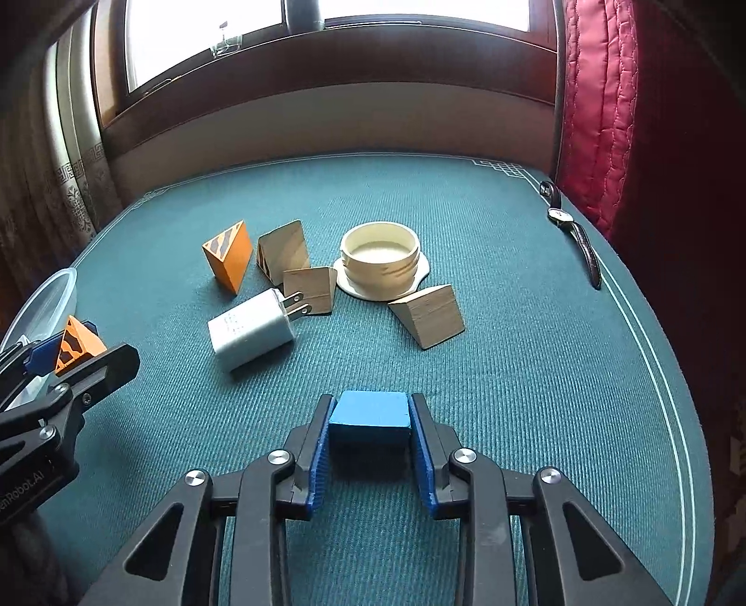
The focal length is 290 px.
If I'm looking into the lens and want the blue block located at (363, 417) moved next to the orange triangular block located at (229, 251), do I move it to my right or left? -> right
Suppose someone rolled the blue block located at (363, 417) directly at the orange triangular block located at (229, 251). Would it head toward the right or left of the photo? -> left
